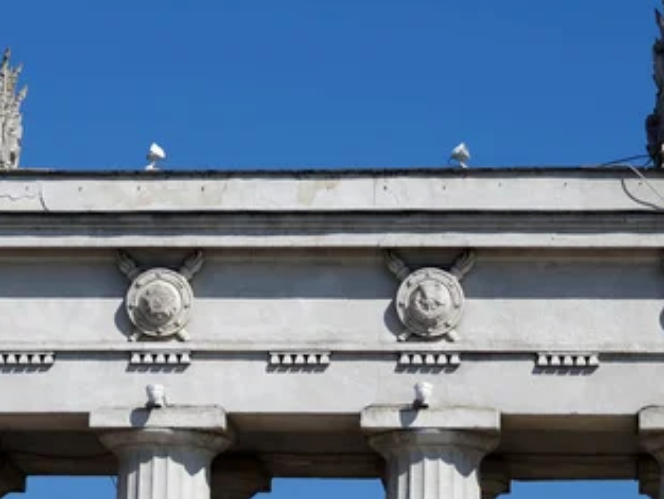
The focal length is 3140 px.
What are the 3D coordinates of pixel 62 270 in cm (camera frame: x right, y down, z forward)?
(-504, 40, 5879)

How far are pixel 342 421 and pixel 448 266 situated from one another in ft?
11.3

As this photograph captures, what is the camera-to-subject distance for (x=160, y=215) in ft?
190

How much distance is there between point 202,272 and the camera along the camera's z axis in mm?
58398

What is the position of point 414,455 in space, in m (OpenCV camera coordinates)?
(1.51, 3.76, 57.37)

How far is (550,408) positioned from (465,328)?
85.0 inches

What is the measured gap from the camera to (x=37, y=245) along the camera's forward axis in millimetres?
58442

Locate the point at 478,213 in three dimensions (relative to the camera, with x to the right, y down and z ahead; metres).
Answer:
(2.68, -0.66, 57.51)

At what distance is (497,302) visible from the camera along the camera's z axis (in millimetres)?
57866

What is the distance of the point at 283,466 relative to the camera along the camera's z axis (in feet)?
208

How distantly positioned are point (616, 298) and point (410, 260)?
12.6 ft

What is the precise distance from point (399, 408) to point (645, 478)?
7.44 metres

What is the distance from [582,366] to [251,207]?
6925 millimetres

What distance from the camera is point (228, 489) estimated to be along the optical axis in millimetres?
63390

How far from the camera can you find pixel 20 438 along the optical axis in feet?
203

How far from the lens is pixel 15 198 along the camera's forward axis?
5953 centimetres

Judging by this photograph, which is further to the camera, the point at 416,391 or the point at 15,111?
the point at 15,111

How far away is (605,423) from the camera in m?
57.6

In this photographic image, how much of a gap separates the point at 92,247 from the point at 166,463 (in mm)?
4253
